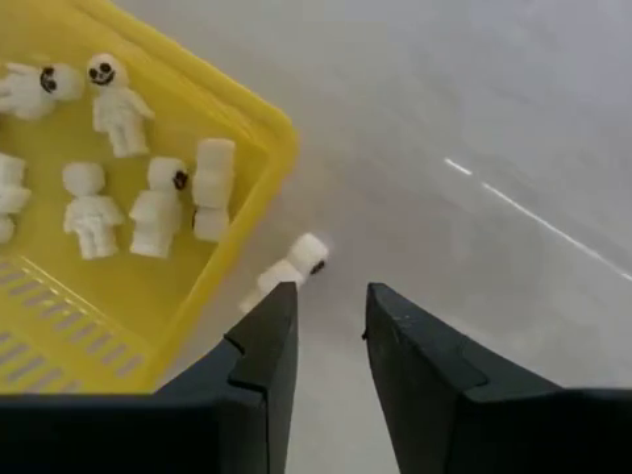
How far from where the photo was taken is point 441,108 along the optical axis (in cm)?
13.6

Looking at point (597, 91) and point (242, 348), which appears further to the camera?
point (597, 91)

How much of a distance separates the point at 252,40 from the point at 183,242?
0.236 feet

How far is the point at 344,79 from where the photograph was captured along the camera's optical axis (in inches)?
5.47

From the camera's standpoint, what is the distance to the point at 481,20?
13.2 centimetres

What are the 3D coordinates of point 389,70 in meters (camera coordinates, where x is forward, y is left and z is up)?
(0.137, -0.023, 0.053)

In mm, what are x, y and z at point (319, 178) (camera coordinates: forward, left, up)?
(144, -1, 20)

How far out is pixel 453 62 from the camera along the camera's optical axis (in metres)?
0.134

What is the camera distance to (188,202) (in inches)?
5.63

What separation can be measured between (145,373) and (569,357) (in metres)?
0.141

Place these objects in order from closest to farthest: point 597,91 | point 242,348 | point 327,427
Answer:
point 242,348
point 597,91
point 327,427

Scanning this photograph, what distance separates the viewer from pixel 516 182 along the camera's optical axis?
13.6 centimetres

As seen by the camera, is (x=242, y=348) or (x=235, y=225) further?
(x=235, y=225)

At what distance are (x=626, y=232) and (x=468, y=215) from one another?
0.047 meters

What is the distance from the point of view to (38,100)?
13.8 cm

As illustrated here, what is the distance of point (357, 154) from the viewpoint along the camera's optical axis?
0.463ft

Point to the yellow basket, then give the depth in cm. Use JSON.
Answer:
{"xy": [257, 132], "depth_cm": 13.6}

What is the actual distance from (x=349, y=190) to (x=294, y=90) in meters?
0.038
